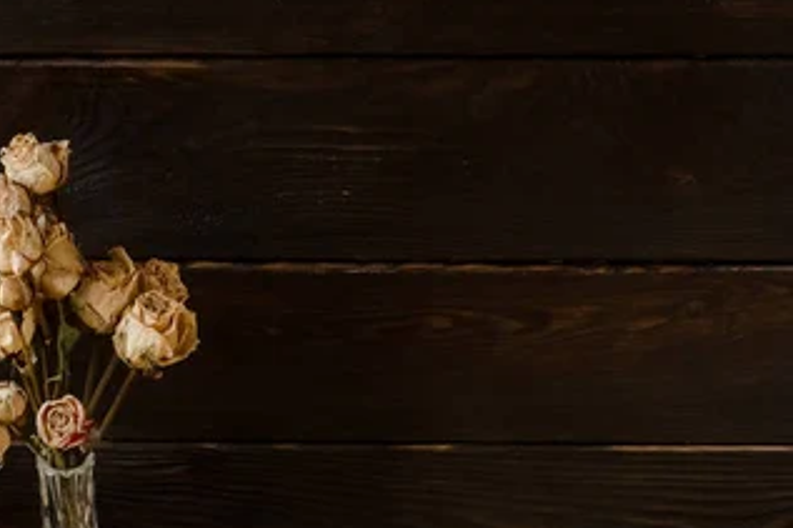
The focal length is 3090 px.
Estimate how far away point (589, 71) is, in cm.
118.9
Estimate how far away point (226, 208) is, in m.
1.220
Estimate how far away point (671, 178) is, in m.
1.210
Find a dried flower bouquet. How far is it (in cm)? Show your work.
Position in the image: (53, 321)
Opposite edges: (51, 464), (58, 141)
Apparent span = √((58 − 51)² + (464 − 141)²) = 323 px
Actual span ≈ 11.6 cm
Depth = focal length × actual span ÷ apparent span = 3090 × 11.6 ÷ 323 = 111.0 cm
